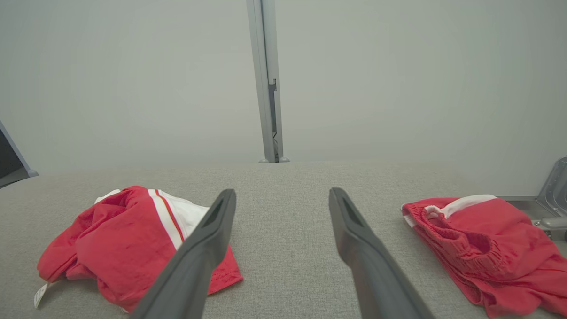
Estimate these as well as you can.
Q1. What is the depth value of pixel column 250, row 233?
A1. 304 millimeters, roughly.

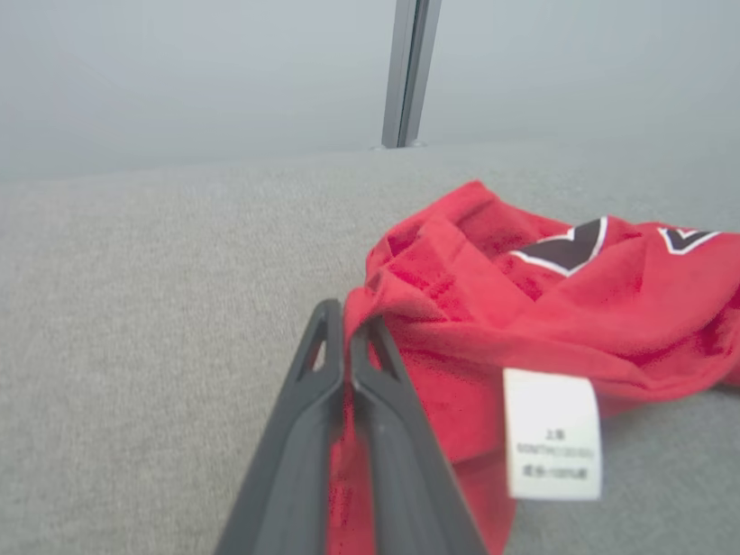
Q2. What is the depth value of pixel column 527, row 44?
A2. 694 millimeters, roughly.

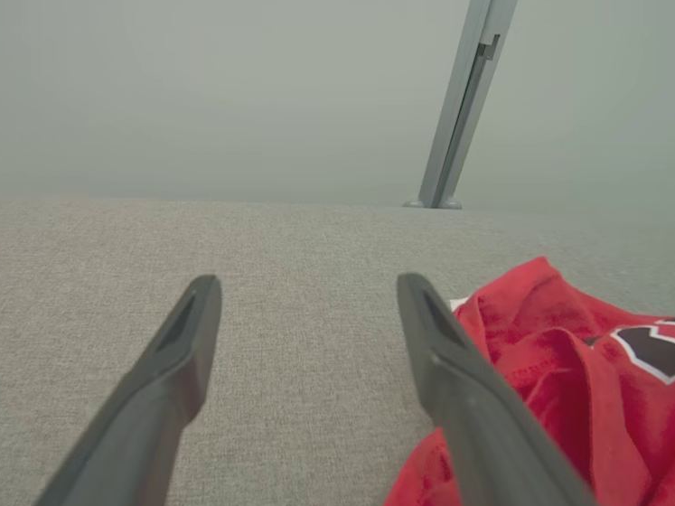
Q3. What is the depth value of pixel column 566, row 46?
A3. 667 millimeters, roughly.

